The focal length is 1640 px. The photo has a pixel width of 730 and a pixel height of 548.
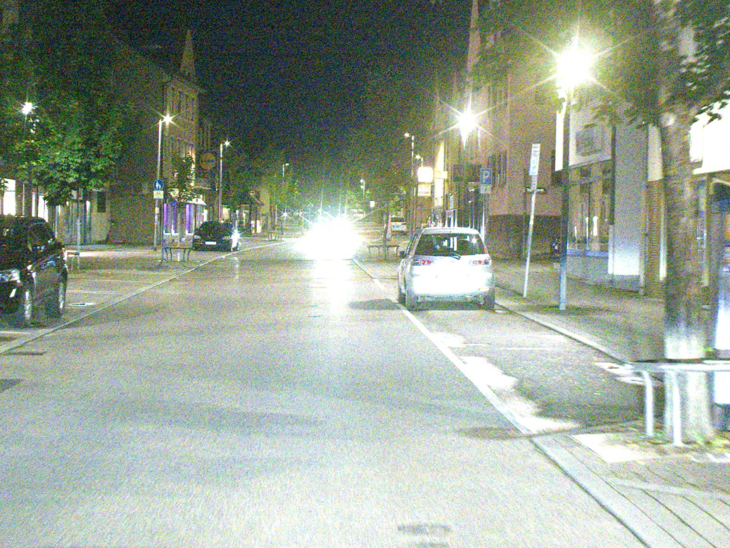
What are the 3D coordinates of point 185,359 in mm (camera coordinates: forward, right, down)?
(19551, -2143, 1011)

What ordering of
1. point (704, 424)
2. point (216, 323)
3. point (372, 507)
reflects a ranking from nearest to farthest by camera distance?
point (372, 507)
point (704, 424)
point (216, 323)

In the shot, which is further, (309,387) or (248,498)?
(309,387)

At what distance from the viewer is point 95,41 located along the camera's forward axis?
1842 inches

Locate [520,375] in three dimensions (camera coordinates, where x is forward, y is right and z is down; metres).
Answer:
(17.85, 1.69, 1.10)

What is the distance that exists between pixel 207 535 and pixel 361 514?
1.08 meters

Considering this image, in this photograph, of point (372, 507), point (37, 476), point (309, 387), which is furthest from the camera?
point (309, 387)

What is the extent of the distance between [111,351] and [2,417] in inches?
278

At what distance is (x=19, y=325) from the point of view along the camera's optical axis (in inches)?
974

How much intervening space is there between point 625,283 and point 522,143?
68.8 ft

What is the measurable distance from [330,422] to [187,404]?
182 cm

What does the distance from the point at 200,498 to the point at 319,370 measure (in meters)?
8.53

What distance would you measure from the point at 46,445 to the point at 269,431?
1.90 m

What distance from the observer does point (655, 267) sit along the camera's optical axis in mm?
35004

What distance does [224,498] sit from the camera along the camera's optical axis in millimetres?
9722

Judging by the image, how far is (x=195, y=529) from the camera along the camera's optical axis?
872cm

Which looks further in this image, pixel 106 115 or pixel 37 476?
pixel 106 115

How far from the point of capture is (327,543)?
8.33 m

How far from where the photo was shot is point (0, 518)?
29.5 ft

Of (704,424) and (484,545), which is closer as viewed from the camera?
(484,545)

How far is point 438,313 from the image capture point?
97.9 feet

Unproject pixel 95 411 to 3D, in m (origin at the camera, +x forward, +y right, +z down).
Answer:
(14.26, -2.35, 1.18)

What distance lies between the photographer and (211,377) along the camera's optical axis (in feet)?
57.1
